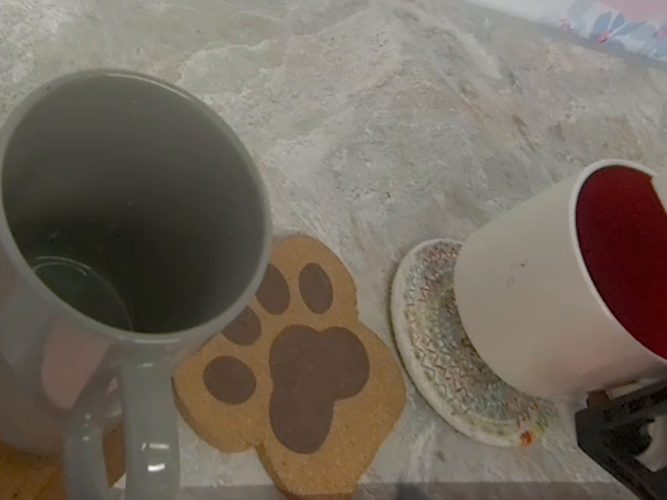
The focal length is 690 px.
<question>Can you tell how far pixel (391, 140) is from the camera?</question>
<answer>45.1 cm</answer>
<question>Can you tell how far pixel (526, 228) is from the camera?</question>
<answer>33.3 cm</answer>
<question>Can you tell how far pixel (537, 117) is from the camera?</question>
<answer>54.9 cm</answer>
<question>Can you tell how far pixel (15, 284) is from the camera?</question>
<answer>15.9 cm</answer>
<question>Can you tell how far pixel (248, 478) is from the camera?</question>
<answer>30.3 cm</answer>
